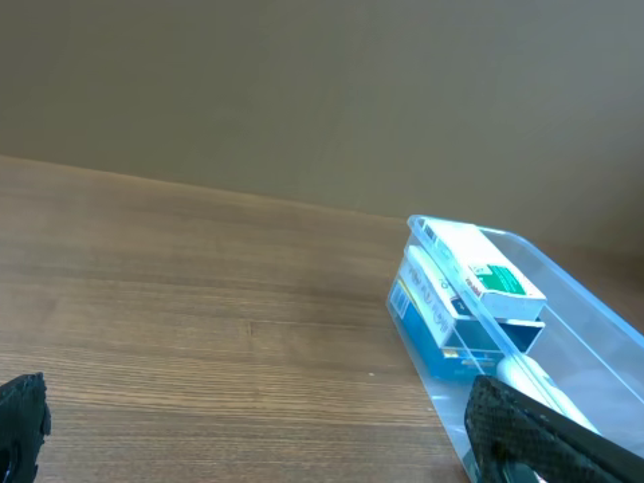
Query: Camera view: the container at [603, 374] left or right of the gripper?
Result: Right
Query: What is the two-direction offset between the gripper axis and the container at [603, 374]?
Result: Right 0.265 m and down 0.166 m
